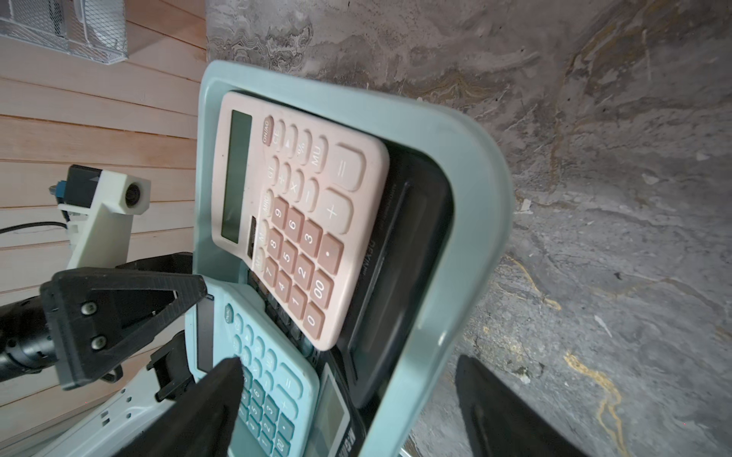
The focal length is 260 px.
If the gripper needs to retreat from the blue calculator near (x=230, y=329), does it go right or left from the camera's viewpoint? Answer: right
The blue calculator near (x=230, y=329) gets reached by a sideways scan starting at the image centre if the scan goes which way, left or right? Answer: left
